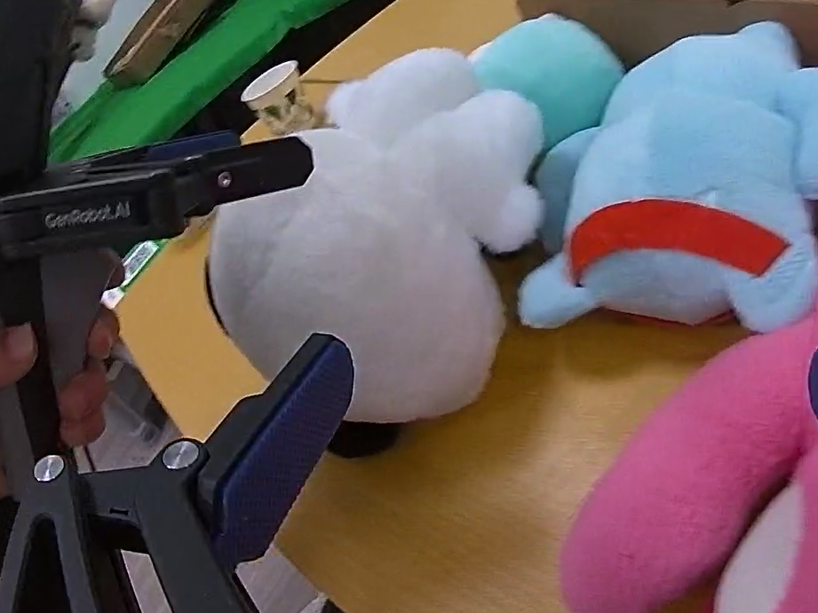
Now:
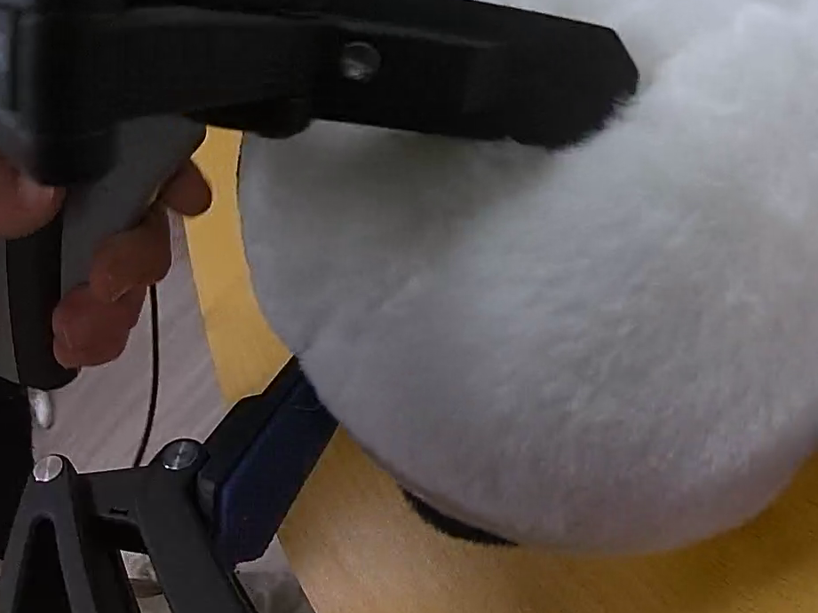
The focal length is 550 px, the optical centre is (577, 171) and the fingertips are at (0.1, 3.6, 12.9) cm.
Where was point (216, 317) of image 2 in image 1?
[171, 383]
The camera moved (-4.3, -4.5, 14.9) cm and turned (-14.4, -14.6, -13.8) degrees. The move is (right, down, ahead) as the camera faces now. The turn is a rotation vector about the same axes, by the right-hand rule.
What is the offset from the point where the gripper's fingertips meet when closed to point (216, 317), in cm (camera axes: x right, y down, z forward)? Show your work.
Same point in image 1: (171, 383)
Lens distortion: too large to triangulate
Depth ≈ 23.7 cm
Right of the camera ≈ -19.1 cm
Down from the camera ≈ 7.7 cm
From the fingertips = (right, down, depth) − fingertips = (-19.1, 7.7, 23.7) − (0.1, 3.6, 12.9) = (-19.2, 4.1, 10.8) cm
Between the fingers? no
